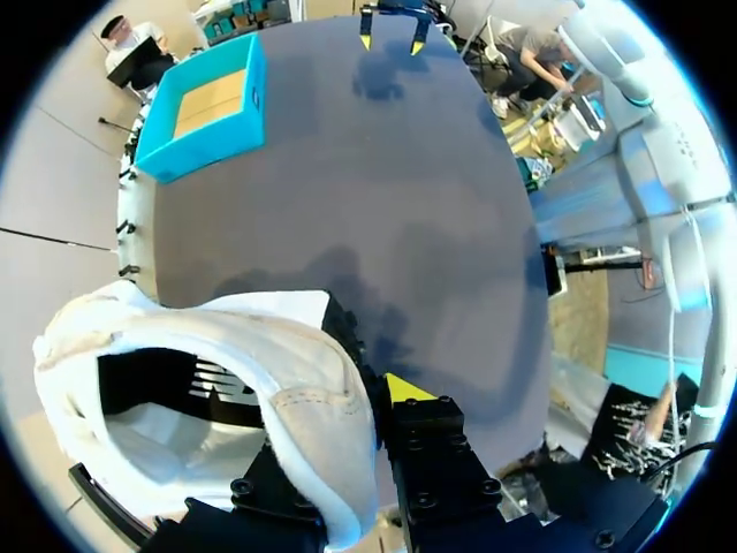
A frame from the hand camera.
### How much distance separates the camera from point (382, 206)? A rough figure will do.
49 centimetres

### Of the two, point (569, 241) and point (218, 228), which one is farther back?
Point (569, 241)

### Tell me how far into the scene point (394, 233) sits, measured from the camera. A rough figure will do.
49 centimetres

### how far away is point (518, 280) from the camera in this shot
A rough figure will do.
51 centimetres

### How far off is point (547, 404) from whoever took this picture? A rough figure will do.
52 centimetres

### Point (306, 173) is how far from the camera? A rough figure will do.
47 centimetres

